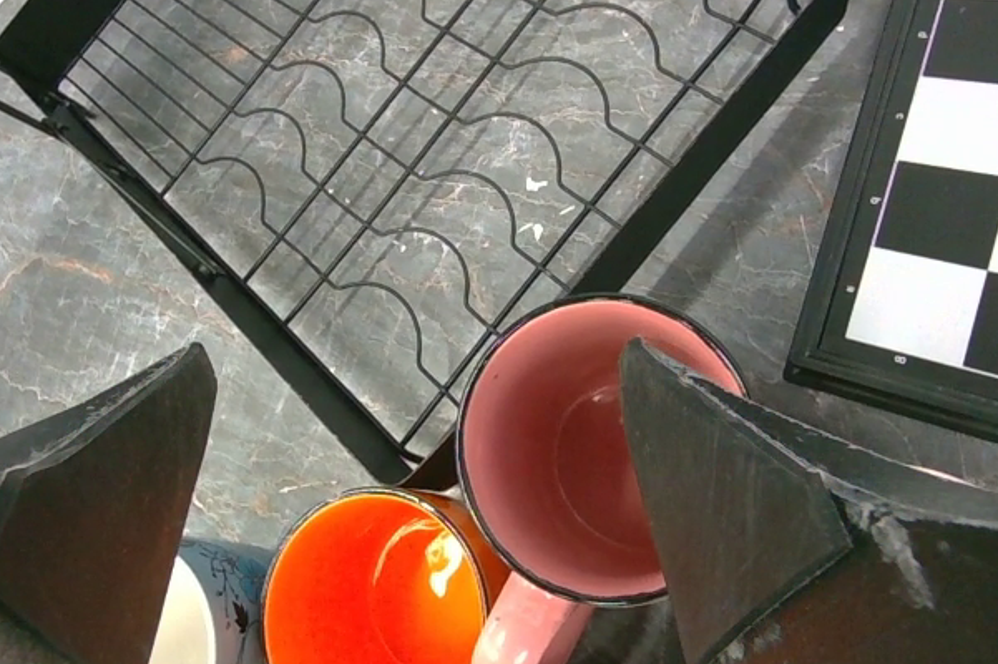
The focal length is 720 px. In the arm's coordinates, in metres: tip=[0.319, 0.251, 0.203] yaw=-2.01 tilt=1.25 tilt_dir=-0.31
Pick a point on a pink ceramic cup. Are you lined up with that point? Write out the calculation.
Pink ceramic cup: pixel (530, 475)
Going straight down, the gripper lands at: (571, 448)
Error right in the picture ≈ -0.008 m
Error up in the picture ≈ -0.015 m
Picture right, in the arm's axes = (cos(yaw), sin(yaw)) = (cos(-2.01), sin(-2.01)) = (-0.425, -0.905)
Picture up, in the arm's axes = (-sin(yaw), cos(yaw)) = (0.905, -0.425)
Move = error right × picture right + error up × picture up = -0.008 × (-0.425, -0.905) + (-0.015) × (0.905, -0.425) = (-0.010, 0.014) m
Target = tip + move = (0.319, 0.251) + (-0.010, 0.014) = (0.309, 0.265) m
Distance to move = √((-0.010)² + 0.014²) = 0.017 m
Lined up (within 0.02 m)? 0.017 < 0.02, so yes
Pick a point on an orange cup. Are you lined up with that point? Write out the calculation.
Orange cup: pixel (387, 575)
Going straight down, the gripper lands at: (571, 448)
Error right in the picture ≈ -0.079 m
Error up in the picture ≈ -0.051 m
Picture right, in the arm's axes = (cos(yaw), sin(yaw)) = (cos(-2.01), sin(-2.01)) = (-0.425, -0.905)
Picture up, in the arm's axes = (-sin(yaw), cos(yaw)) = (0.905, -0.425)
Move = error right × picture right + error up × picture up = -0.079 × (-0.425, -0.905) + (-0.051) × (0.905, -0.425) = (-0.013, 0.093) m
Target = tip + move = (0.319, 0.251) + (-0.013, 0.093) = (0.306, 0.344) m
Distance to move = √((-0.013)² + 0.093²) = 0.094 m
Lined up (within 0.02 m)? 0.094 ≥ 0.02, so no
